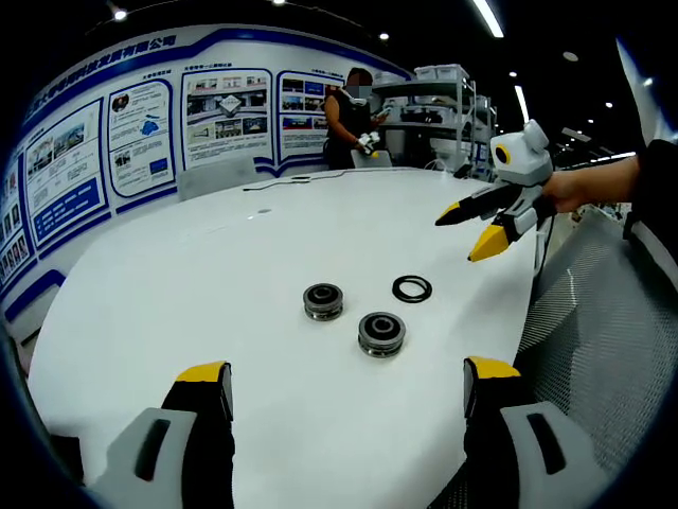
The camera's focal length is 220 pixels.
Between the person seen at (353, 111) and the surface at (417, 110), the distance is 1267 mm.
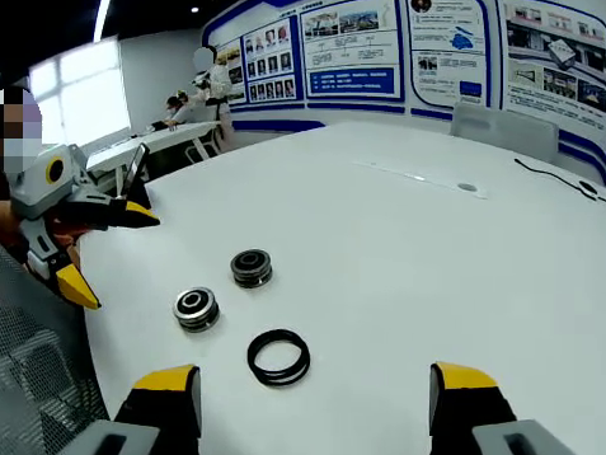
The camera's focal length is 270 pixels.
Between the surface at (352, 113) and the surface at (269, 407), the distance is 2700 mm.
